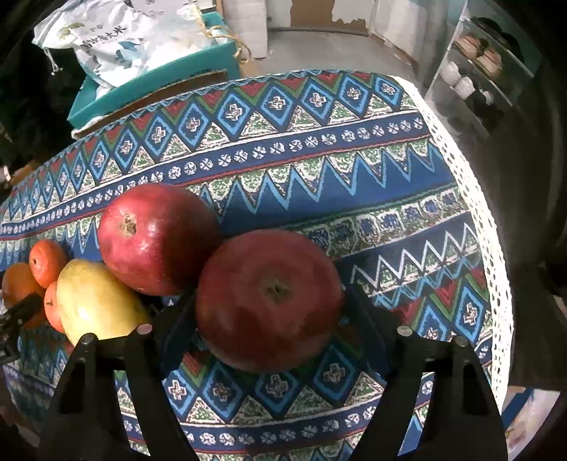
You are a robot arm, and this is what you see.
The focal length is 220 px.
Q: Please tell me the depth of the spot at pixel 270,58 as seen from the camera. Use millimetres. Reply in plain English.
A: The spot at pixel 270,58 has a depth from the camera of 830 millimetres.
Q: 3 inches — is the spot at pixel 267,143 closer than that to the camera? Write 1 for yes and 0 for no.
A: 0
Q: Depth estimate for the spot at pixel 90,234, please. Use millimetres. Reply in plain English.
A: The depth of the spot at pixel 90,234 is 150 millimetres.
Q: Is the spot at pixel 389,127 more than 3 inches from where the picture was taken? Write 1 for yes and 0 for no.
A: 1
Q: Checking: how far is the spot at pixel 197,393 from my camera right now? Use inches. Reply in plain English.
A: In camera coordinates, the spot at pixel 197,393 has a depth of 4.4 inches.
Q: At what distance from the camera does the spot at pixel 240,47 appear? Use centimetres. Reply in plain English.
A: The camera sees the spot at pixel 240,47 at a depth of 28.1 centimetres.
